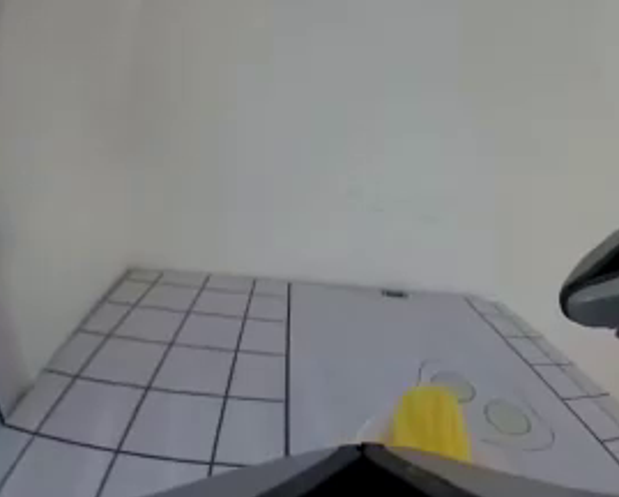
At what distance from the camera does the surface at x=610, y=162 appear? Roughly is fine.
The camera is 20 in from the surface at x=610, y=162.
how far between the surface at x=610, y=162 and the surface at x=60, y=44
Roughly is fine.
approx 32 in
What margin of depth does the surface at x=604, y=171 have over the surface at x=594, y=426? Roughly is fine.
Approximately 10 in.
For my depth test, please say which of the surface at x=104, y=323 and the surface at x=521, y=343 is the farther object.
It would be the surface at x=521, y=343.
